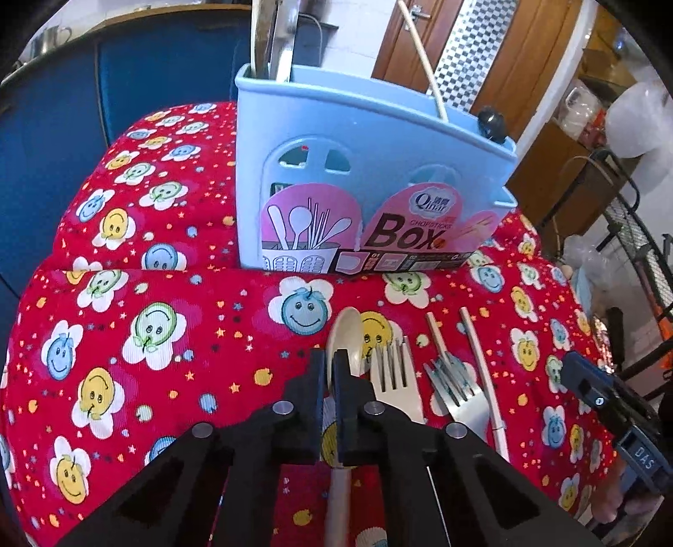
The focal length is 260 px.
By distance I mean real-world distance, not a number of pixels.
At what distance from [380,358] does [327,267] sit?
66 mm

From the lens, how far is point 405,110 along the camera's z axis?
0.087 metres

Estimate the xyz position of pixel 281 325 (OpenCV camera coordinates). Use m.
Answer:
(-0.030, 0.028, 0.137)

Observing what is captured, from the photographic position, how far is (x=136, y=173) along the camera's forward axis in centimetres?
18.1

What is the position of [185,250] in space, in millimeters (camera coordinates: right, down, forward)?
(-110, -18, 167)

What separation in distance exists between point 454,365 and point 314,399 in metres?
0.099

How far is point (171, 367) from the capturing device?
0.349ft

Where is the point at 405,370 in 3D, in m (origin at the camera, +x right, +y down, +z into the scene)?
(0.036, 0.050, 0.127)

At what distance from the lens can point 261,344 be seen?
128 mm

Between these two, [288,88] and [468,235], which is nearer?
[288,88]

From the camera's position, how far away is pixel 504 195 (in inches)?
6.65

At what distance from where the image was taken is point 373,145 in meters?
0.100

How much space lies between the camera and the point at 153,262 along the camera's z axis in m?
0.153

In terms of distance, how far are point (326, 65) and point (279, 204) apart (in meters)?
1.546

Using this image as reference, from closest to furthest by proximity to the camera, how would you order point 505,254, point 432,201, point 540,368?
1. point 432,201
2. point 540,368
3. point 505,254

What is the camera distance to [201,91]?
564mm

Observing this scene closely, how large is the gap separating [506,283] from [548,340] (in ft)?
0.232

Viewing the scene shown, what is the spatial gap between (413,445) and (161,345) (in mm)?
124

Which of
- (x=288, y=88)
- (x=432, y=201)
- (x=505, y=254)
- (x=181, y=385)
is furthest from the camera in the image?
(x=505, y=254)

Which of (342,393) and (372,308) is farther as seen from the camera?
(372,308)

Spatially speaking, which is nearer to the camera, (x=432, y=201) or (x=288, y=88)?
(x=288, y=88)

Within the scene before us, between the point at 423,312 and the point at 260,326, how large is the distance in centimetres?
10.3

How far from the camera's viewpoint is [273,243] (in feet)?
0.453
